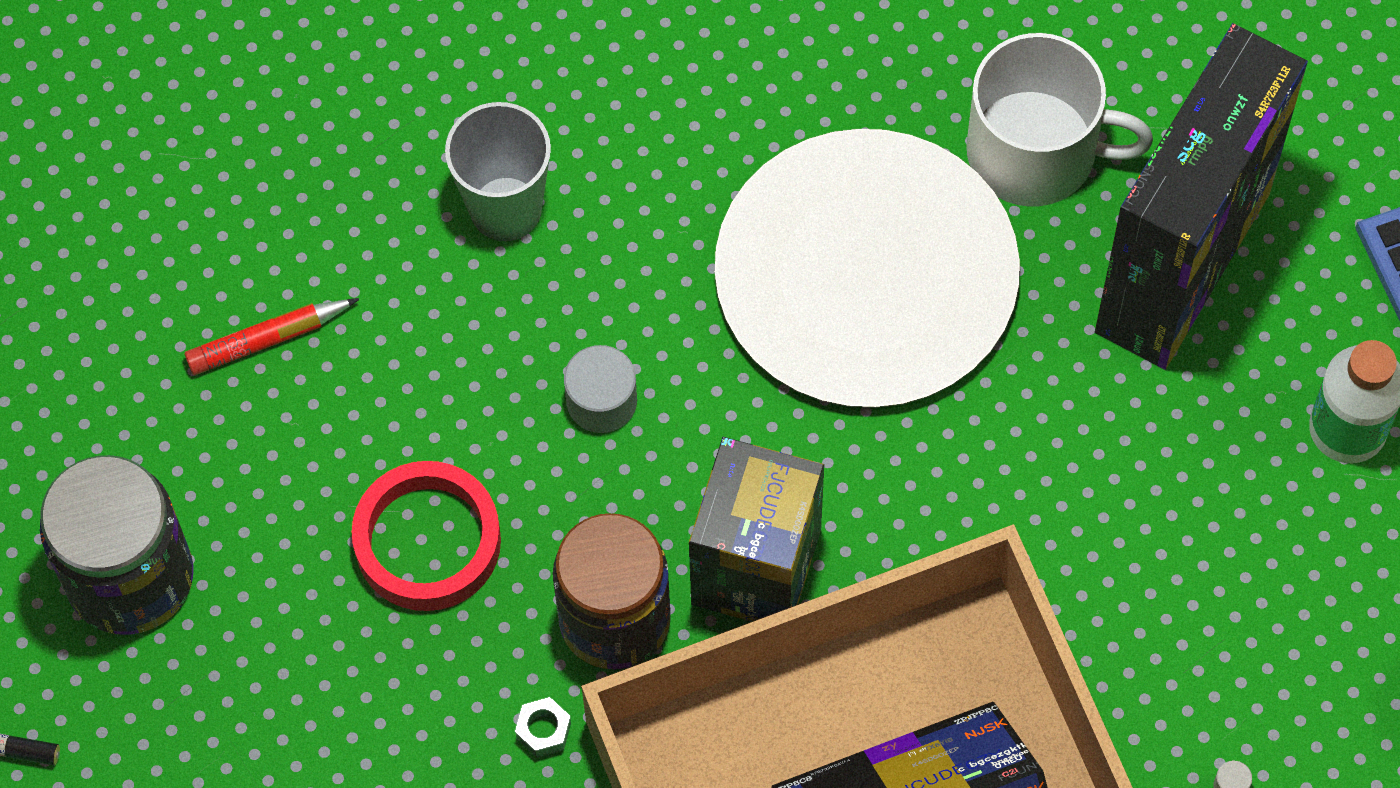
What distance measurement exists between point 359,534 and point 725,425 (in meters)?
0.259

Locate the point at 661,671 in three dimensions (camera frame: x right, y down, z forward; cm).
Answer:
(-2.5, 17.8, 249.6)

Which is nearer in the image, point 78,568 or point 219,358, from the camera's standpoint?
point 78,568

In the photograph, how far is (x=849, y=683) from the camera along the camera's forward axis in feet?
8.404

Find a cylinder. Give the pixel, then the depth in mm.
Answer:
(600, 388), 2603 mm

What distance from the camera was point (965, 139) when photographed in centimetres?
271.6

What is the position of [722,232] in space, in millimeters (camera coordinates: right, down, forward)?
(15, -111, 2672)

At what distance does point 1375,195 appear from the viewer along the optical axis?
8.844ft

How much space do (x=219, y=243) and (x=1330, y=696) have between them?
2.679ft

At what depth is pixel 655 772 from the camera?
254.0cm

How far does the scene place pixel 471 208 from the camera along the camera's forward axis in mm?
2646

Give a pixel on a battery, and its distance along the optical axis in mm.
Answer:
(29, 749), 2539 mm

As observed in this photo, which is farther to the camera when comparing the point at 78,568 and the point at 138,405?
the point at 138,405

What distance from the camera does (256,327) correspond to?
2.649 metres

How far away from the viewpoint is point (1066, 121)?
2.716 m

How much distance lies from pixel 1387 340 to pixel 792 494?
454 mm

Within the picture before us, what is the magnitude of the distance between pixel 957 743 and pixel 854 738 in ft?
0.316

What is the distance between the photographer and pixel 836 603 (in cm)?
250.7

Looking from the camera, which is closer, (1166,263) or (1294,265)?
(1166,263)
